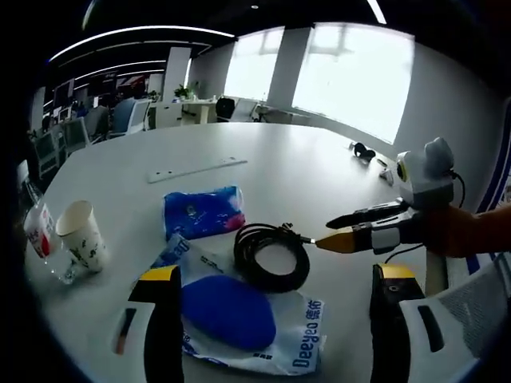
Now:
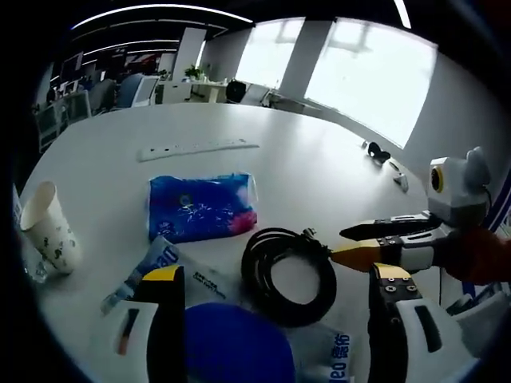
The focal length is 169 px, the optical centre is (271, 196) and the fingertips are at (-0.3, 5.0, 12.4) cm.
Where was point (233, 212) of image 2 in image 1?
[227, 215]
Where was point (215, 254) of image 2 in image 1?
[215, 245]
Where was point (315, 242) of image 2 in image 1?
[291, 232]
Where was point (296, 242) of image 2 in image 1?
[275, 233]
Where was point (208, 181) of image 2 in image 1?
[207, 194]
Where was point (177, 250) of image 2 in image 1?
[188, 242]
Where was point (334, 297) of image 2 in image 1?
[308, 270]
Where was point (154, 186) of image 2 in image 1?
[167, 200]
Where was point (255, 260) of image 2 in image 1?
[243, 248]
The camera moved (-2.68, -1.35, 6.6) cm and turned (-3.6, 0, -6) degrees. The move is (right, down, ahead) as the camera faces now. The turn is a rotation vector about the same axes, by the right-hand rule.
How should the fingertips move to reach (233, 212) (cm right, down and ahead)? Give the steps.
Same point in image 1: (227, 215)
Lens distortion: small
With the camera's turn undone = (227, 215) rotated by (3.6, 0, 6) degrees = (226, 200)
Shift in y = 200 - 212 = -12 px
Pixels from centre = 200 - 196 = 4 px
Depth = (focal length · move down - pixels from centre · move ahead) / shift = (169 · (-1.35) - 4 · 6.6) / (-12) = (-228.15 - 26.4) / (-12) = -254.55 / (-12) = 21.2 cm
Right of the camera = (x - centre x) · depth / focal length = (233 - 271) · 21.2 / 169 = -4.8 cm
Down from the camera = (y - centre y) · depth / focal length = (212 - 196) · 21.2 / 169 = 2.0 cm
From the fingertips = (right, down, depth) - fingertips = (-4.8, 2.0, 21.2) - (-0.3, 5.0, 12.4) = (-4.5, -3.0, 8.8) cm
Between the fingers? no
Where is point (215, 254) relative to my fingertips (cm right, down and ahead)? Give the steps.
Same point in image 1: (215, 245)
Lens distortion: small
With the camera's turn undone = (215, 245) rotated by (3.6, 0, 6) degrees = (212, 228)
Shift in y = 228 - 254 = -26 px
Pixels from centre = 228 - 196 = 32 px
Depth = (focal length · move down - pixels from centre · move ahead) / shift = (169 · (-1.35) - 32 · 6.6) / (-26) = (-228.15 - 211.2) / (-26) = -439.35 / (-26) = 16.9 cm
Right of the camera ≈ -6.1 cm
Down from the camera ≈ 6.4 cm
From the fingertips = (right, down, depth) - fingertips = (-6.1, 6.4, 16.9) - (-0.3, 5.0, 12.4) = (-5.8, 1.4, 4.5) cm
Between the fingers? no
